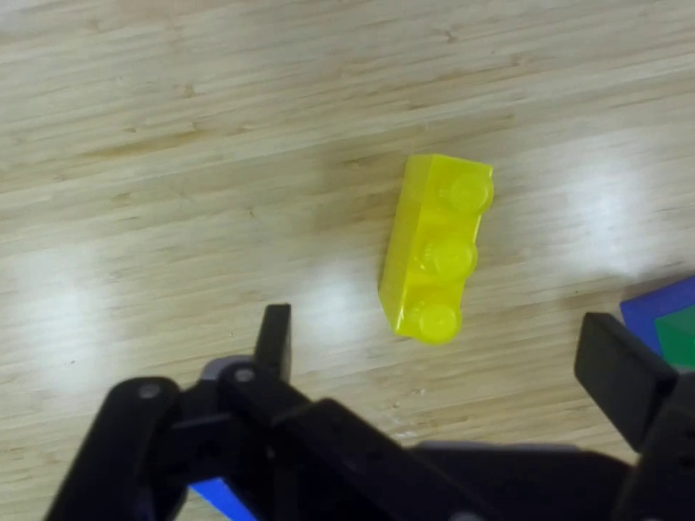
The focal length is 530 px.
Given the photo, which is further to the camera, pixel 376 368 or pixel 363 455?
pixel 376 368

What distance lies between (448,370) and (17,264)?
11.61 inches

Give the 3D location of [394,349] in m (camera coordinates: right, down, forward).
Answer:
(0.032, 0.061, 0.361)

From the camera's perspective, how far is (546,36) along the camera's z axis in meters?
0.325

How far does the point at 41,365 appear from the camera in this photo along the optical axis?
35.9cm

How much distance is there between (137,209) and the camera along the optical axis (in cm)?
33.9

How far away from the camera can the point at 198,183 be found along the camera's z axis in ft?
1.103

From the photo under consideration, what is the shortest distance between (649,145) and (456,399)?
20.9cm

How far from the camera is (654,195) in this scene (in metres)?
0.348

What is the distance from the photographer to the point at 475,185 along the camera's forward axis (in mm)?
281

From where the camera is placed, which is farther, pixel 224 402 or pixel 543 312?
pixel 543 312

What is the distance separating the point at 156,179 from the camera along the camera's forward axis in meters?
0.336

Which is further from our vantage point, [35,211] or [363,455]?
[35,211]

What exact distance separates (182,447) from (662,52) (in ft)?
1.175

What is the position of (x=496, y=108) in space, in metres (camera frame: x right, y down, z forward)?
(0.093, -0.095, 0.332)

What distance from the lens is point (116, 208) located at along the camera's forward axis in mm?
339

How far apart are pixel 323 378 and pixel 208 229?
4.99 inches

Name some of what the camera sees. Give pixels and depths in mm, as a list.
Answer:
- table (169, 87): 325 mm
